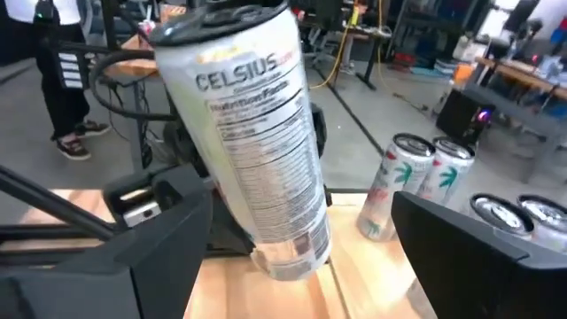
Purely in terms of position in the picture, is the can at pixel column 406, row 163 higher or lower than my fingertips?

Higher

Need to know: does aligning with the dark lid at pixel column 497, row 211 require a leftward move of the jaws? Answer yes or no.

No

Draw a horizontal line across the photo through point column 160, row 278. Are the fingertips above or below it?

Above

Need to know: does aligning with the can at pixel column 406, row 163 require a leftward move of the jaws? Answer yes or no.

No

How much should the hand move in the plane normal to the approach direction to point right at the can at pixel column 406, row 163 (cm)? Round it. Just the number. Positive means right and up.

[14, -7]

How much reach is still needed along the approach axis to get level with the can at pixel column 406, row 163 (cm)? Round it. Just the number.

23

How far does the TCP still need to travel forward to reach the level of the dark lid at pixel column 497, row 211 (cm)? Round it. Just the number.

14

